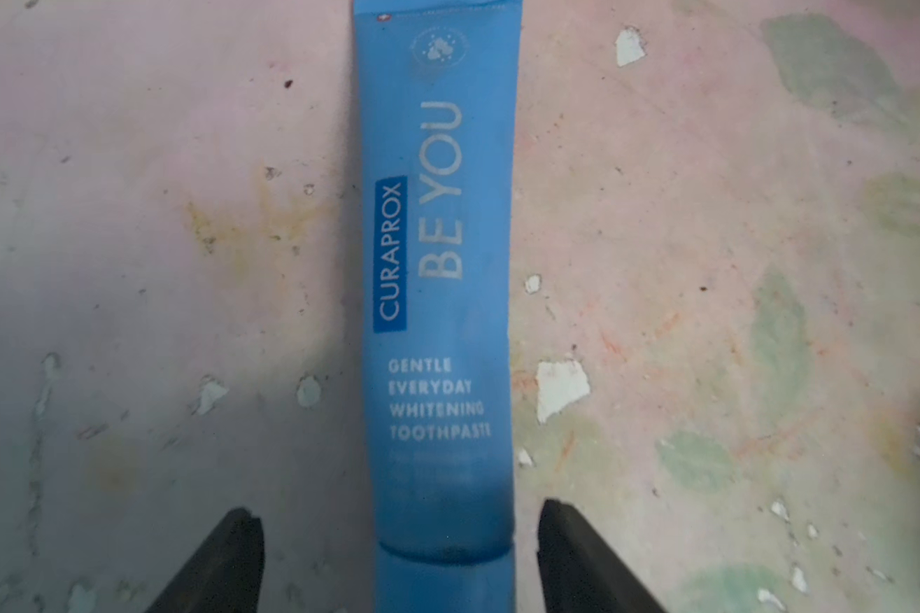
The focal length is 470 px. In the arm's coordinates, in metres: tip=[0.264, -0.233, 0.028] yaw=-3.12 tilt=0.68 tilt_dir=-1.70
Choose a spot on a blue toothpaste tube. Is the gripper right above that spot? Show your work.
Blue toothpaste tube: at (436, 39)
Where the gripper would land: (393, 486)
Gap right in the picture: about 0.009 m
Gap up in the picture: about 0.098 m
Picture right, in the arm's axes = (cos(yaw), sin(yaw)) = (cos(-3.12), sin(-3.12)) = (-1.000, -0.022)
Picture up, in the arm's axes = (-sin(yaw), cos(yaw)) = (0.022, -1.000)
Move = gap right * picture right + gap up * picture up = 0.009 * (-1.000, -0.022) + 0.098 * (0.022, -1.000) = (-0.007, -0.098) m
New position = tip + move = (0.264, -0.233) + (-0.007, -0.098) = (0.257, -0.331) m
Distance to move = sqrt((-0.007)^2 + (-0.098)^2) = 0.098 m
Lined up (within 0.02 m)? 0.098 >= 0.02, so no
